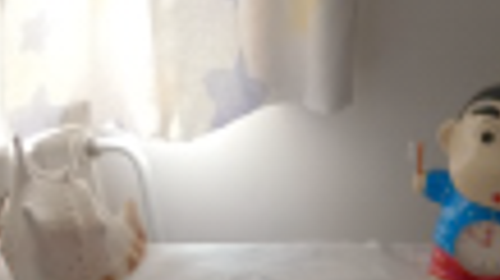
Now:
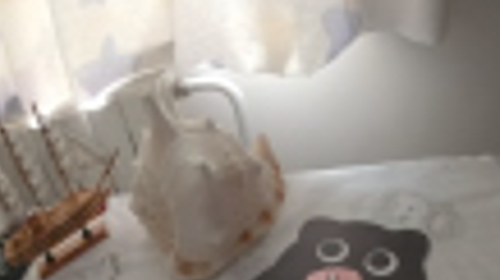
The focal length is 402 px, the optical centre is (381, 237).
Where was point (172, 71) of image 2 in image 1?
[89, 129]
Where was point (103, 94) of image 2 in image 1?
[29, 141]
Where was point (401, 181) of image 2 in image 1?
[258, 263]
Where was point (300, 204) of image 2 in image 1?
[147, 275]
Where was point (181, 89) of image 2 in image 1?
[93, 148]
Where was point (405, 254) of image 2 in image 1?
out of view
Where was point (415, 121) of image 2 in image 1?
[327, 208]
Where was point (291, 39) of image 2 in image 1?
[173, 101]
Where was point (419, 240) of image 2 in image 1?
out of view
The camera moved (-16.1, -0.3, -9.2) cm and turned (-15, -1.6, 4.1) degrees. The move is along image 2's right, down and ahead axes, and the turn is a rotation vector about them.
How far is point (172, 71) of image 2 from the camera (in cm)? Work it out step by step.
In image 1: (89, 129)
Lens distortion: too large to triangulate
Estimated depth ≈ 61.2 cm
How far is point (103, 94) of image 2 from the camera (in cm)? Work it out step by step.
In image 1: (29, 141)
Lens distortion: too large to triangulate
Estimated depth ≈ 56.5 cm
